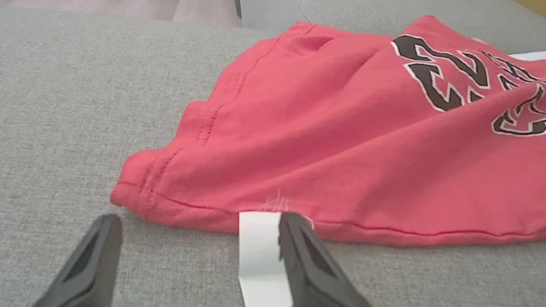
Which has the lower depth value, pixel [227, 80] or pixel [288, 175]? Format: JSON

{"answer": "pixel [288, 175]"}

Where along the depth axis is pixel [417, 301], counting from the camera (cm)? Format: JSON

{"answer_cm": 17}

Estimate the real-world distance between pixel [217, 123] and pixel [288, 175]. Give it in cm. Format: JSON

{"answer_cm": 5}

What's the depth of pixel [434, 99] in this frame (cm)? Format: JSON

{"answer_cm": 28}

closer to camera: pixel [222, 169] or pixel [217, 123]? Format: JSON

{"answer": "pixel [222, 169]"}

What depth would a depth sensor at the camera report for pixel [386, 166] (cm)? Format: JSON

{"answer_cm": 20}

